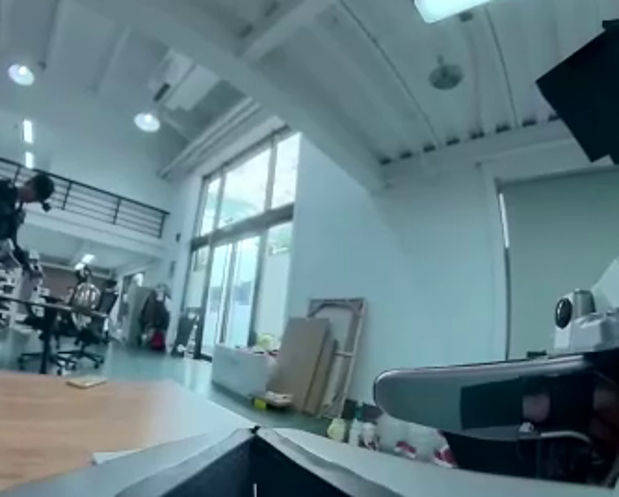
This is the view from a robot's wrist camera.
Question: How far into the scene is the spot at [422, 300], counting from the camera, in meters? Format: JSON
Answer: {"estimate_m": 2.55}

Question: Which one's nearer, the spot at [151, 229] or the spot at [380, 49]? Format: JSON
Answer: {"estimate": "spot at [380, 49]"}

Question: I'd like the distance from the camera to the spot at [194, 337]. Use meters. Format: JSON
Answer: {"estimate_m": 4.58}

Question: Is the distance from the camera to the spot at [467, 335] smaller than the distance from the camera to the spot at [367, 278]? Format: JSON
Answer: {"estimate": true}

